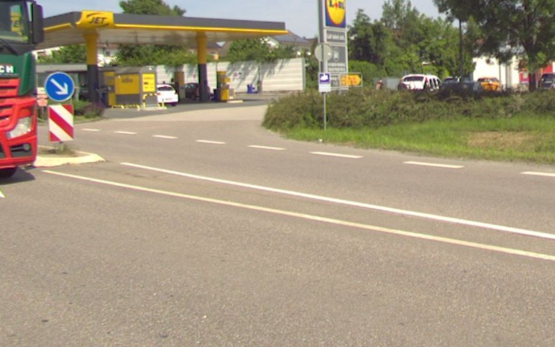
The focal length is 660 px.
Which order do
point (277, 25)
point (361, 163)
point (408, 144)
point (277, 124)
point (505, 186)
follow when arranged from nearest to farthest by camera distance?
point (505, 186)
point (361, 163)
point (408, 144)
point (277, 124)
point (277, 25)

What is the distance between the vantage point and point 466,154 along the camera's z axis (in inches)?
558

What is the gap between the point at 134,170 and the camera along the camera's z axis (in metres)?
13.5

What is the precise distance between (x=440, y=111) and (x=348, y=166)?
26.5 ft

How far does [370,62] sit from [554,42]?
2331 inches

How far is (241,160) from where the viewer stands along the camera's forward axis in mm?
15143

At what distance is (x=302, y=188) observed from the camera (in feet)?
34.0

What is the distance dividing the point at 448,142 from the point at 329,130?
538 centimetres

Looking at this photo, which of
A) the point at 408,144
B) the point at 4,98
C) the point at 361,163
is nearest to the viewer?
the point at 4,98

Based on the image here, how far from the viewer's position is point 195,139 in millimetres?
22545

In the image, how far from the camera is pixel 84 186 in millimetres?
11685

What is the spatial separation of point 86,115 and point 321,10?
13.3m

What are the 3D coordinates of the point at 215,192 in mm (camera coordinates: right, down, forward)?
(-854, 253, 10227)

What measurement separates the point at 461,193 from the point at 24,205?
5923mm

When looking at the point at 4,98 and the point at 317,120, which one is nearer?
the point at 4,98

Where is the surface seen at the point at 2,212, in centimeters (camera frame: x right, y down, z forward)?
(-341, 44, 942)

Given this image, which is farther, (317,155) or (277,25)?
(277,25)

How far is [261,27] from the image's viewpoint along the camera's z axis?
50.7 metres

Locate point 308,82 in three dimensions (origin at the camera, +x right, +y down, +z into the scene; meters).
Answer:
(3.11, -8.68, 66.43)

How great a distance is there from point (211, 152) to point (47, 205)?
7809mm

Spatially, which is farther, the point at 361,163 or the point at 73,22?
the point at 73,22

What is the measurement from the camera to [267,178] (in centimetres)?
1186

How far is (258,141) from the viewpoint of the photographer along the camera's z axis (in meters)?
21.0
